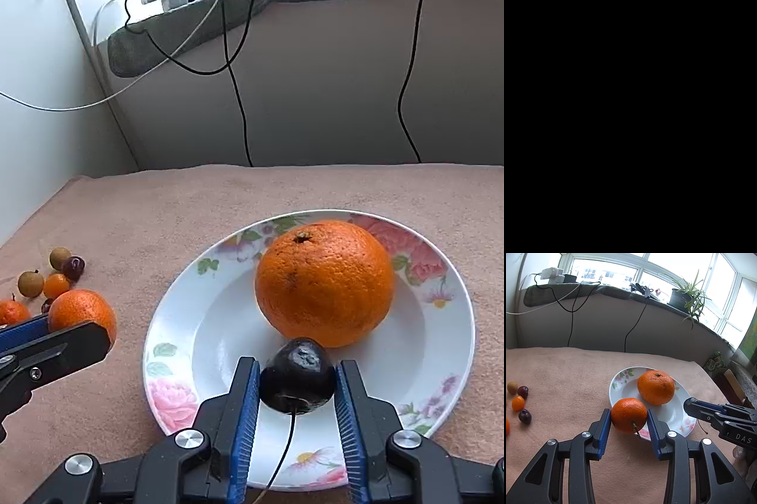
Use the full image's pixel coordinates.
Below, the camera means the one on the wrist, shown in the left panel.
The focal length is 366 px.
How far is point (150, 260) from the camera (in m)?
0.303
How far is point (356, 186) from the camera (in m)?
0.311
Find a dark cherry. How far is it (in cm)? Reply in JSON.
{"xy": [298, 382], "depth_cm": 11.0}
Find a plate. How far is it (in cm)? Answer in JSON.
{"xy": [184, 342], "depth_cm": 20.6}
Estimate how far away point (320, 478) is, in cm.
12.9
